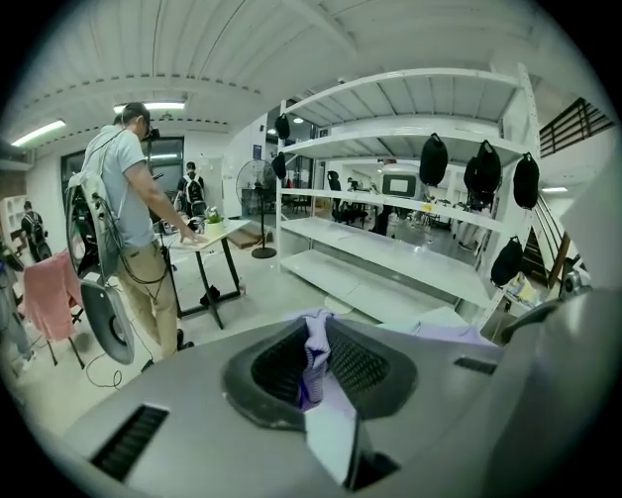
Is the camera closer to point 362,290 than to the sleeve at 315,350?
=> No.
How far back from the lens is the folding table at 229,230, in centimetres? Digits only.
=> 96.4
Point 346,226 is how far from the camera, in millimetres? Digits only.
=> 1639
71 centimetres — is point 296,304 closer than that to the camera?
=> No.
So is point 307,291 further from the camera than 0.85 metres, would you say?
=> Yes.
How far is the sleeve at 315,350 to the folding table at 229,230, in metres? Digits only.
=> 1.058
